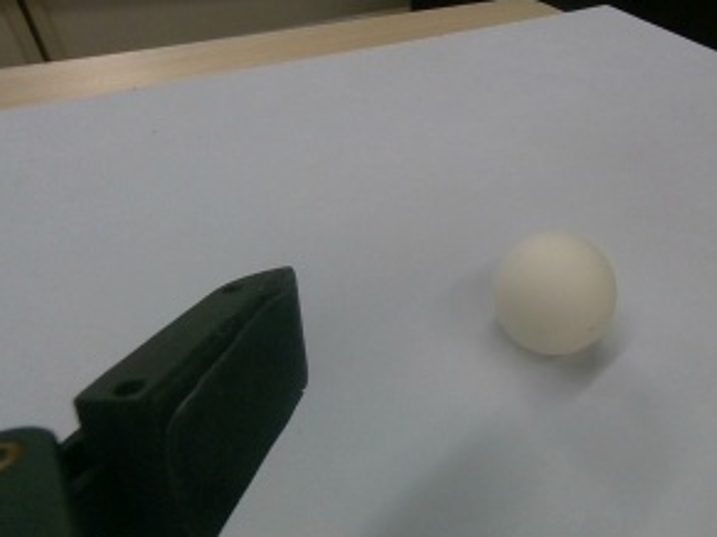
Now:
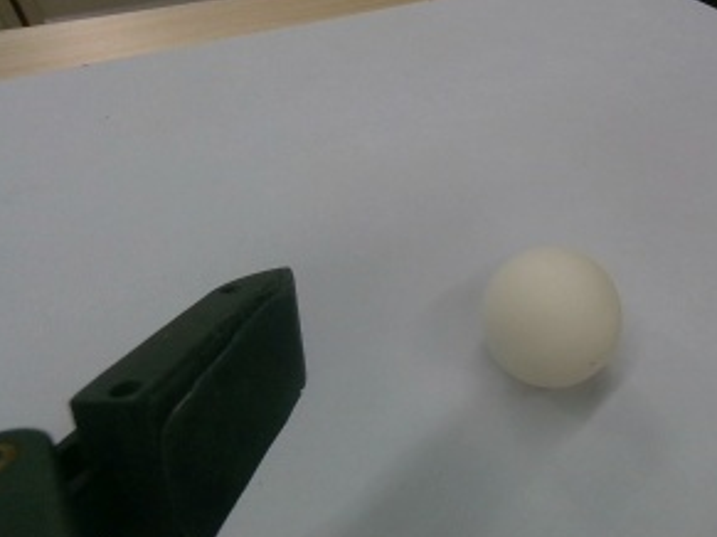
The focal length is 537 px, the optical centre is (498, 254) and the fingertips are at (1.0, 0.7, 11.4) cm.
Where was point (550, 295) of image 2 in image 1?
[554, 269]
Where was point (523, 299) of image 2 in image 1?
[530, 272]
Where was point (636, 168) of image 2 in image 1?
[631, 179]
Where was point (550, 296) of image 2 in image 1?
[554, 270]
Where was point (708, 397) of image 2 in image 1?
[703, 373]
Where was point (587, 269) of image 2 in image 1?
[588, 250]
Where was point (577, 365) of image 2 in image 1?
[579, 333]
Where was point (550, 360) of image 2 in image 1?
[555, 326]
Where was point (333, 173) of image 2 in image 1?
[346, 181]
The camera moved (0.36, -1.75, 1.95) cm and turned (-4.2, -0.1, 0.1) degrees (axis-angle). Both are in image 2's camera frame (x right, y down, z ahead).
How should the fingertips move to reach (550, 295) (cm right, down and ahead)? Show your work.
Same point in image 1: (554, 269)
Lens distortion: small
Without the rotation = (554, 269) rotated by (4.2, 0.1, -0.1) degrees = (555, 230)
Parallax in y = 230 - 295 = -65 px
Pixels from centre = 230 - 254 = -24 px
Depth = (focal length * move down - pixels from centre * move ahead) / parallax = (537 * (-1.75) - (-24) * 1.95) / (-65) = (-939.75 - (-46.8)) / (-65) = -892.95 / (-65) = 13.7 cm
Right of the camera = (x - centre x) * depth / focal length = (550 - 498) * 13.7 / 537 = 1.3 cm
Down from the camera = (y - centre y) * depth / focal length = (295 - 254) * 13.7 / 537 = 1.0 cm
Offset = (right, down, depth) - fingertips = (1.3, 1.0, 13.7) - (1.0, 0.7, 11.4) = (0.3, 0.3, 2.3) cm
Would the fingertips close on that exact spot? no
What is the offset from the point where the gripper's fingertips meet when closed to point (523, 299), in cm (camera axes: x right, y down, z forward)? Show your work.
Same point in image 1: (530, 272)
Lens distortion: small
Without the rotation = (530, 272) rotated by (4.2, 0.1, -0.1) degrees = (531, 233)
Parallax in y = 233 - 299 = -66 px
Pixels from centre = 233 - 254 = -21 px
Depth = (focal length * move down - pixels from centre * move ahead) / parallax = (537 * (-1.75) - (-21) * 1.95) / (-66) = (-939.75 - (-40.95)) / (-66) = -898.8 / (-66) = 13.6 cm
Right of the camera = (x - centre x) * depth / focal length = (523 - 498) * 13.6 / 537 = 0.6 cm
Down from the camera = (y - centre y) * depth / focal length = (299 - 254) * 13.6 / 537 = 1.1 cm
Offset = (right, down, depth) - fingertips = (0.6, 1.1, 13.6) - (1.0, 0.7, 11.4) = (-0.4, 0.4, 2.2) cm
Would the fingertips close on that exact spot? no
